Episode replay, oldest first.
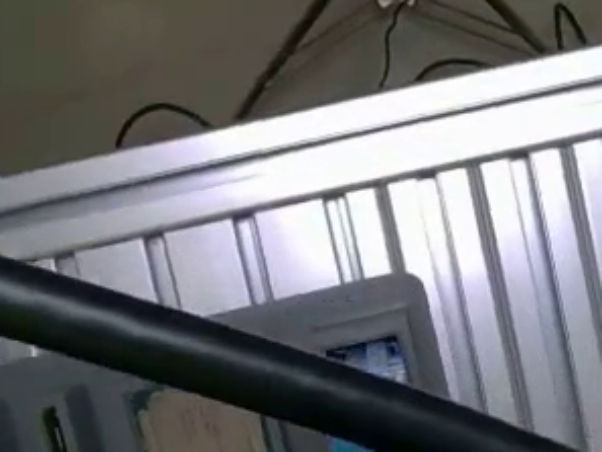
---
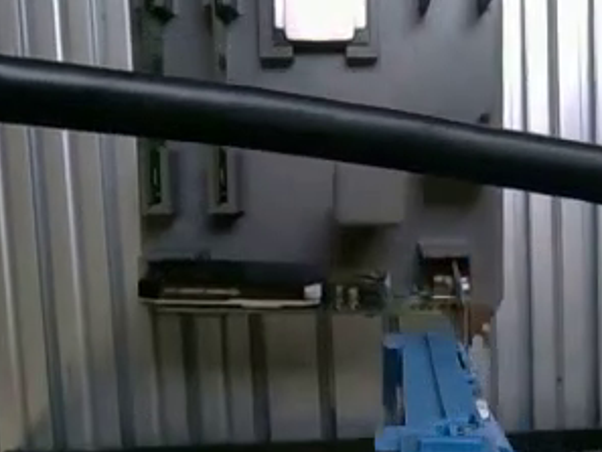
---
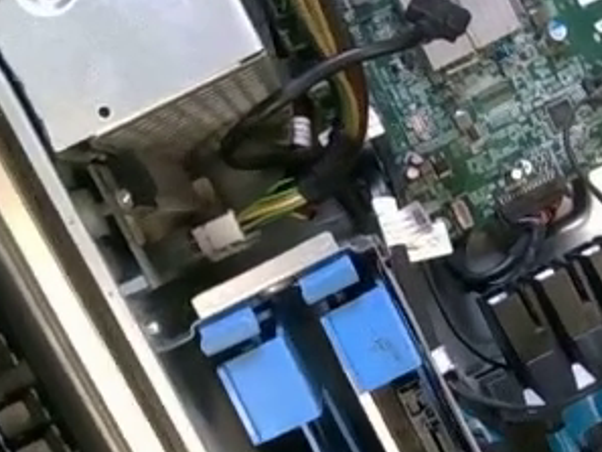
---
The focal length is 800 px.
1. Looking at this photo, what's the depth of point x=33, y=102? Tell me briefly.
The depth is 22 centimeters.
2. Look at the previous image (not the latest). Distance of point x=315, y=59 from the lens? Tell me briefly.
46 centimeters, roughly.
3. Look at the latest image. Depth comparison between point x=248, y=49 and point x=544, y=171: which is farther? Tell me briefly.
That's point x=544, y=171.
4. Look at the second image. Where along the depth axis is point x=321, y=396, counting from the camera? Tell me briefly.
Around 47 centimeters.
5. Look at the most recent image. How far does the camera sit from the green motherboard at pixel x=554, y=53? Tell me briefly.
About 36 centimeters.
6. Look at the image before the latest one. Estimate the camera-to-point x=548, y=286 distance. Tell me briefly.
46 centimeters.
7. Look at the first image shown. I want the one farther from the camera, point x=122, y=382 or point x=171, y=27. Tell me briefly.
Point x=171, y=27 is further away.
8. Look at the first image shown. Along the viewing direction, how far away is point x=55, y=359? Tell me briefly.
Point x=55, y=359 sits about 34 centimeters away.
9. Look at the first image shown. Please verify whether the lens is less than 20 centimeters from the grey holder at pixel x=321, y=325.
No.
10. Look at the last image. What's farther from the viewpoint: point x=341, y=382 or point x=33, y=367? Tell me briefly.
That would be point x=33, y=367.
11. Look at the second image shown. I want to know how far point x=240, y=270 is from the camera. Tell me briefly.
The camera is 41 centimeters from point x=240, y=270.
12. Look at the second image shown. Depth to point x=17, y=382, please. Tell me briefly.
Its depth is about 48 centimeters.
